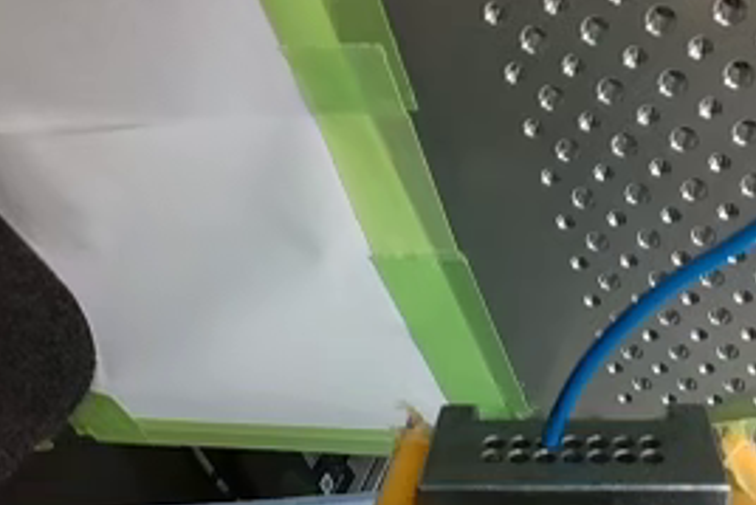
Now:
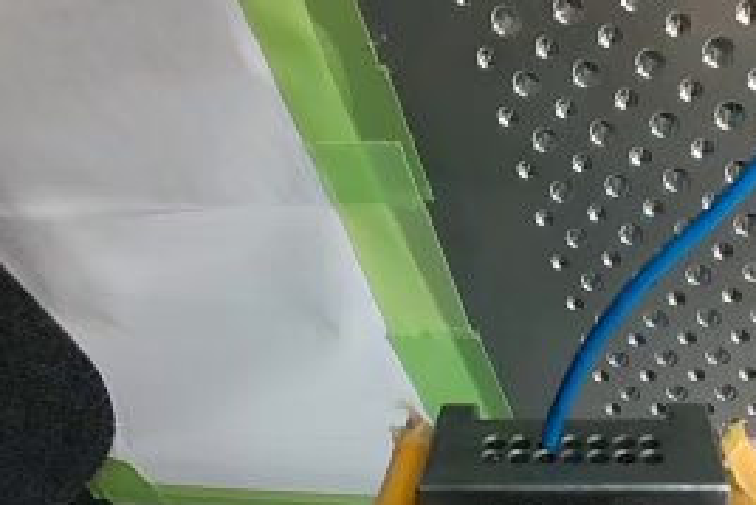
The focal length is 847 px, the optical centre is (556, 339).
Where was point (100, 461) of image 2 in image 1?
[81, 395]
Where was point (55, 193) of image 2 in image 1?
[23, 108]
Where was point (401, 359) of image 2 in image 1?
[387, 284]
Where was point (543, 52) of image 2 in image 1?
out of view
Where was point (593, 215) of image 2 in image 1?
[585, 125]
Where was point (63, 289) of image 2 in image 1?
[37, 213]
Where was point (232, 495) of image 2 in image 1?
[217, 429]
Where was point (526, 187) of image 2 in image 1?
[513, 94]
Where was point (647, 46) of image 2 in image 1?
out of view
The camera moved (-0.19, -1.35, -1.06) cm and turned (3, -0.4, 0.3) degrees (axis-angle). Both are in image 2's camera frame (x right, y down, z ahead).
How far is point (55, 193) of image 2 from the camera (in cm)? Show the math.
Same point in image 1: (23, 108)
Lens distortion: small
Without the rotation = (23, 108) rotated by (-3, 0.4, -0.3) degrees = (37, 159)
Shift in y = 159 − 193 = -34 px
Pixels from centre = 159 − 339 = -180 px
Depth = (focal length × move down − pixels from centre × move ahead) ÷ shift = (847 × (-1.35) − (-180) × (-1.06)) ÷ (-34) = (-1143.45 − 190.8) ÷ (-34) = -1334.25 ÷ (-34) = 39.2 cm
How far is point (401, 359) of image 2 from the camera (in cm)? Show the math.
Same point in image 1: (387, 284)
Lens distortion: small
Without the rotation = (387, 284) rotated by (-3, 0.4, -0.3) degrees = (393, 329)
Shift in y = 329 − 359 = -30 px
Pixels from centre = 329 − 339 = -10 px
Depth = (focal length × move down − pixels from centre × move ahead) ÷ shift = (847 × (-1.35) − (-10) × (-1.06)) ÷ (-30) = (-1143.45 − 10.6) ÷ (-30) = -1154.05 ÷ (-30) = 38.5 cm
